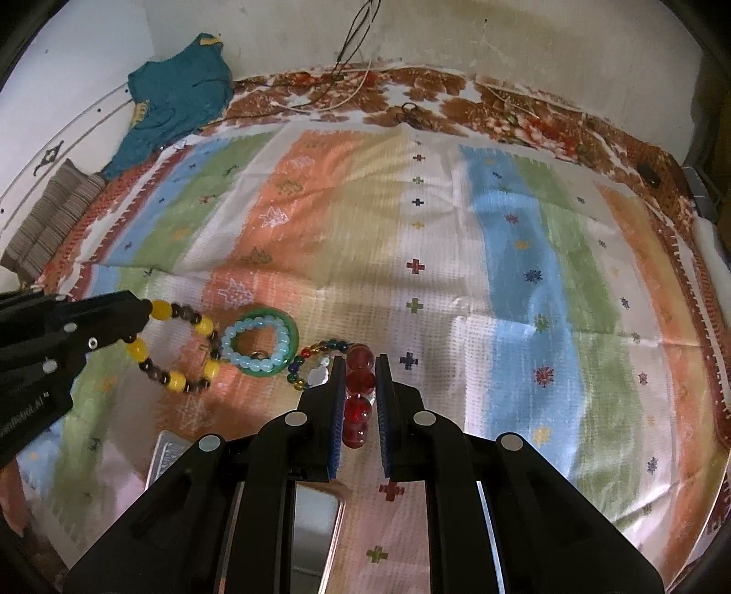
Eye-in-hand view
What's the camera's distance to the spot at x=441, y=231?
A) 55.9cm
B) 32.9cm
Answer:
B
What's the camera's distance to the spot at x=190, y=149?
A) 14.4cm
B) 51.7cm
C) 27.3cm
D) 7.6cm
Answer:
B
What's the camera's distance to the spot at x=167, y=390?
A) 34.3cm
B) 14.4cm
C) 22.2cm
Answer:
C
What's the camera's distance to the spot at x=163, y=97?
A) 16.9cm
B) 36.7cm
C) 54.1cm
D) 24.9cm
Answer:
C
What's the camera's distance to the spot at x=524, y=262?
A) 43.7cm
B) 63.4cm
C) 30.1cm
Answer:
C
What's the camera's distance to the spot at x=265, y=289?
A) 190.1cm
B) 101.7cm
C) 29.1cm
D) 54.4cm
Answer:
C
